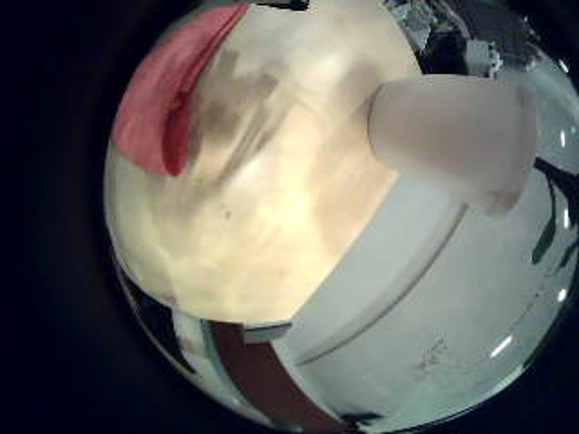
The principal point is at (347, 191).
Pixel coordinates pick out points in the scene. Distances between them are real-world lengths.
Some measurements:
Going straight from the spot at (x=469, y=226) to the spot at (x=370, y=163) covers 610 mm.
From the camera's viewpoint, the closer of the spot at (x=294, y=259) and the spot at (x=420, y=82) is the spot at (x=420, y=82).
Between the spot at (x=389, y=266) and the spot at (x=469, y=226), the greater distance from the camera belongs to the spot at (x=389, y=266).
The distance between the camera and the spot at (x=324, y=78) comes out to 131 mm.
